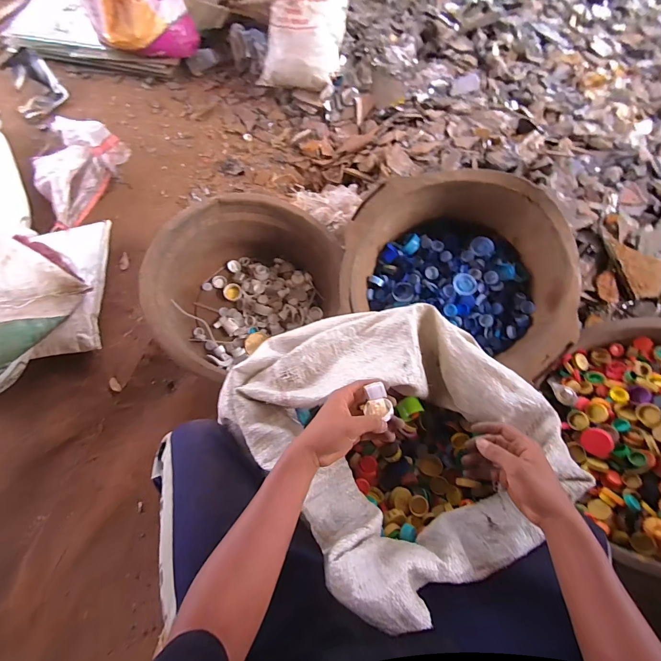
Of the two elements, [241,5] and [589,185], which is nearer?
[589,185]

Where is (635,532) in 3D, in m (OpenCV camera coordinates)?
(0.629, 0.417, 0.751)

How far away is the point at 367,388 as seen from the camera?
1.639 feet

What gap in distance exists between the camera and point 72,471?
3.269 feet

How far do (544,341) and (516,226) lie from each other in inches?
12.78

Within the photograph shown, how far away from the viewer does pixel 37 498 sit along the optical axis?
972 millimetres

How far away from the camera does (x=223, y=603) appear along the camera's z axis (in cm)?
36.6

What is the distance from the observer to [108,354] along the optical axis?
109.6 cm

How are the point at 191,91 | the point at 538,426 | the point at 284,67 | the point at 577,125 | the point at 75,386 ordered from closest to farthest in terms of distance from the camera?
the point at 538,426 → the point at 75,386 → the point at 577,125 → the point at 284,67 → the point at 191,91

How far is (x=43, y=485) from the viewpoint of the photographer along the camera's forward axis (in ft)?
3.223

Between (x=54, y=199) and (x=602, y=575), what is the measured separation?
1.672 metres

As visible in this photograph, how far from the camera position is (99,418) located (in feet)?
3.419

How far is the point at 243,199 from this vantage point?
0.964 meters

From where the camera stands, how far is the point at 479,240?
39.74 inches

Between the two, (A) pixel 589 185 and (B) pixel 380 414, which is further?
(A) pixel 589 185

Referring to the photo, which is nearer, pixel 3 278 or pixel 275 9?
pixel 3 278

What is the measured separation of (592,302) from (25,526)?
170.4cm

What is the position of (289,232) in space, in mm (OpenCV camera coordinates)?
(-117, -276, 1027)

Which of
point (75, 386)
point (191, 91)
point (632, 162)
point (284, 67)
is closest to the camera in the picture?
point (75, 386)

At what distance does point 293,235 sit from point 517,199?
577 mm

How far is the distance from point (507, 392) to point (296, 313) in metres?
0.682

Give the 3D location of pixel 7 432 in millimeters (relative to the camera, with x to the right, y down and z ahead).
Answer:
(-891, 281, 1006)

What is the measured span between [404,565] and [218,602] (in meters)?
0.203
